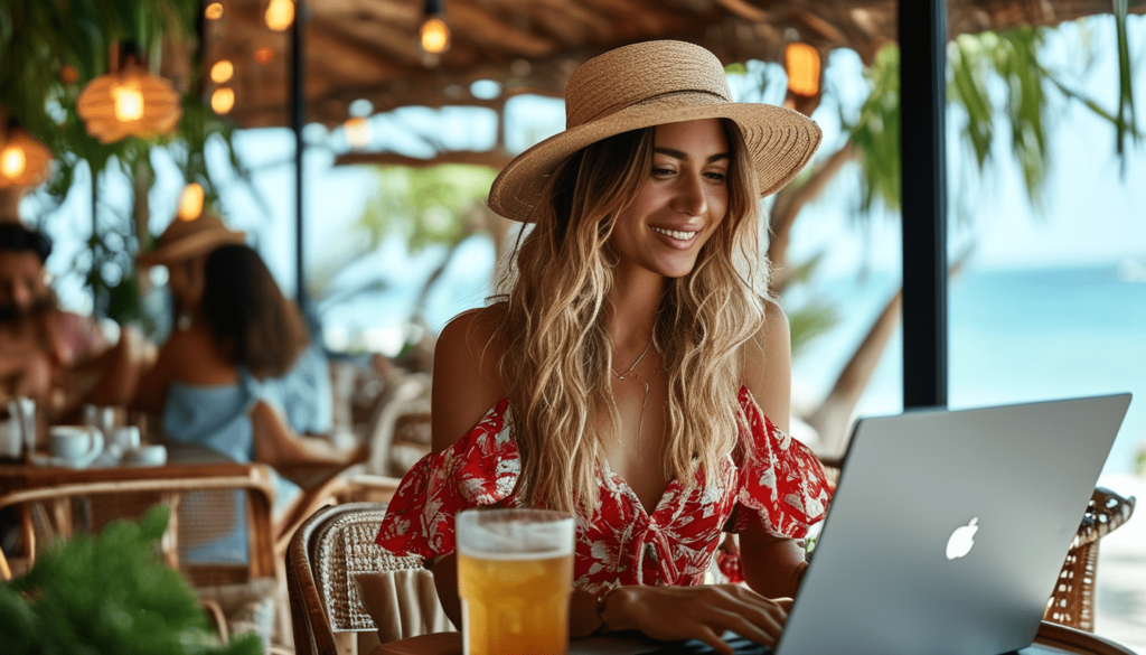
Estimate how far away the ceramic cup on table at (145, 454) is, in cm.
291.0
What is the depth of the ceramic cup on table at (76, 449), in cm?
286.5
